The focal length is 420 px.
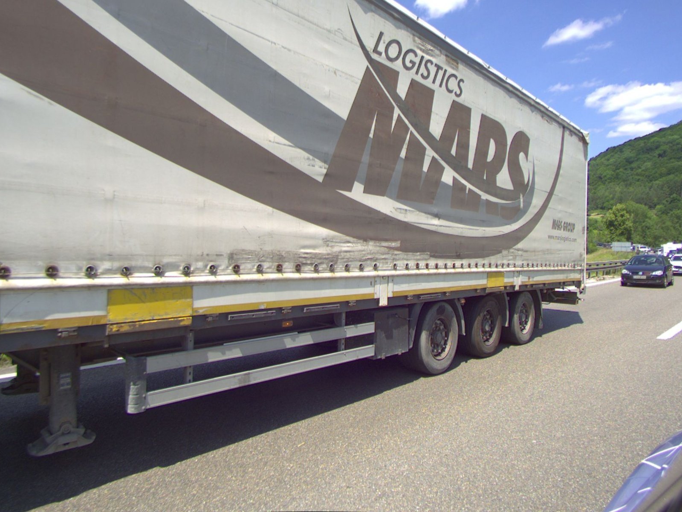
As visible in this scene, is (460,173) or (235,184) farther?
(460,173)

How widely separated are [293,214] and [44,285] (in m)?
1.85

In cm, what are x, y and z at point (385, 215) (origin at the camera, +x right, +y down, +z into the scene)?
(45, -40, 435)

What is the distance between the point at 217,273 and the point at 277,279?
1.85 ft

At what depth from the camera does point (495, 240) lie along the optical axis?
6.10 m

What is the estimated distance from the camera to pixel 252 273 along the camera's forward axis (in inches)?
126

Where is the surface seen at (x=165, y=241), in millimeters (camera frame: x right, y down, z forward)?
(-1168, -91, 2737)

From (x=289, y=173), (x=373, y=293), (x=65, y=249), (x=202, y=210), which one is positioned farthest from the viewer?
(x=373, y=293)

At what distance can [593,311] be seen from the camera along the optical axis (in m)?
10.8

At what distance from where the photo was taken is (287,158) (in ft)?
11.3

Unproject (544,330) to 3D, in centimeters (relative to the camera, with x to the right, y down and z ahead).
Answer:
(384, 135, 830)

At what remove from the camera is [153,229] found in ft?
8.69

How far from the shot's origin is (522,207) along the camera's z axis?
6.84 metres

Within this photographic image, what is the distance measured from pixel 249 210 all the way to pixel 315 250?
0.73m

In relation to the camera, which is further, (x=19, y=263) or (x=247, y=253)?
(x=247, y=253)

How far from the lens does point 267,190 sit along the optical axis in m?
3.29

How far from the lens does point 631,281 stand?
70.9 ft

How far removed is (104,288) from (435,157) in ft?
12.7

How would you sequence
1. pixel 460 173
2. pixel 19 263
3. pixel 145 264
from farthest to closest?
1. pixel 460 173
2. pixel 145 264
3. pixel 19 263

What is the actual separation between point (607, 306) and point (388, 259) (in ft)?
34.1

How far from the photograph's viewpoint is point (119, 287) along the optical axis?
2.53 meters

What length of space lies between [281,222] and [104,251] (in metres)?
1.37
